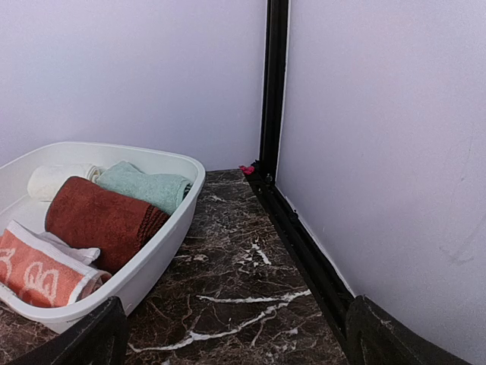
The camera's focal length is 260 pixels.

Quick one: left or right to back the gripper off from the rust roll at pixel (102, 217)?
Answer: right
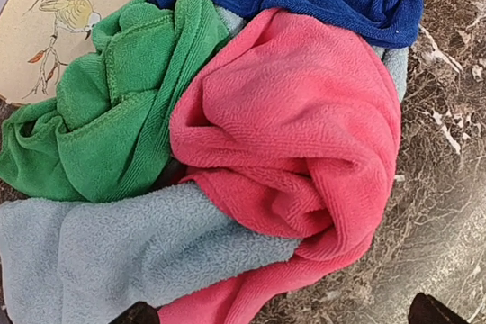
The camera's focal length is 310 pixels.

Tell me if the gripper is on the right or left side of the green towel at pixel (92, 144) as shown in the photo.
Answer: right
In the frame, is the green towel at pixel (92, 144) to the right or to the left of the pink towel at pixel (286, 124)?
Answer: left
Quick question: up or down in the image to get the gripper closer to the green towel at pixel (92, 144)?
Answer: up
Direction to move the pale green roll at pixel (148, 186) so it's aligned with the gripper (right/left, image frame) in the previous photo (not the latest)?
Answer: right
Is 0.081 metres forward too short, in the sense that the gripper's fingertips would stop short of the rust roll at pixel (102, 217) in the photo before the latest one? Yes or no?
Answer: yes
